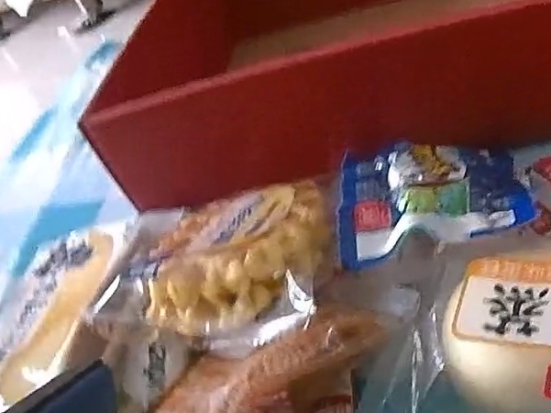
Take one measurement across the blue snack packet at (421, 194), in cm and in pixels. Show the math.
Actual size ≈ 6.8 cm
Edge pixels: (338, 216), (514, 171)
Size in the image = √((514 − 338)² + (216 − 171)²) = 182 px
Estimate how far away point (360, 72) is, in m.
0.275
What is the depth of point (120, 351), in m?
0.266
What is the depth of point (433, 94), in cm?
28.0
